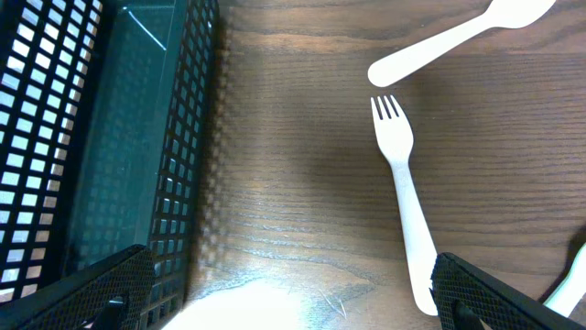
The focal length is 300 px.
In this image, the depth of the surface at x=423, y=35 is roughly 243 millimetres.
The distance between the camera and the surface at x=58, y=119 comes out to 221 millimetres.
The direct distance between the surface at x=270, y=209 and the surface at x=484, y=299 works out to 165 millimetres.
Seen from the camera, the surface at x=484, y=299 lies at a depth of 70 millimetres.
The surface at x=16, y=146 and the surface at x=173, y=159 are 110 millimetres apart.
